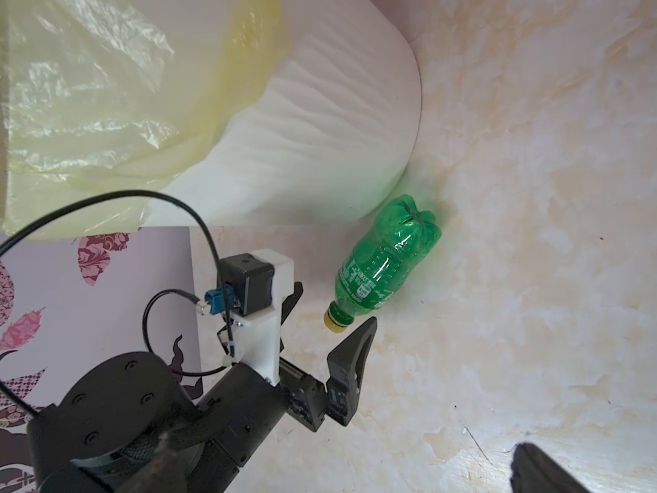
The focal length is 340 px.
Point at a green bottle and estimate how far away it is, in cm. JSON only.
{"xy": [403, 234], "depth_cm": 30.7}
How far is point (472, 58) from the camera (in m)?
0.31
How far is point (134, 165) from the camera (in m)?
0.17
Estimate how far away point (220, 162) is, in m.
0.21
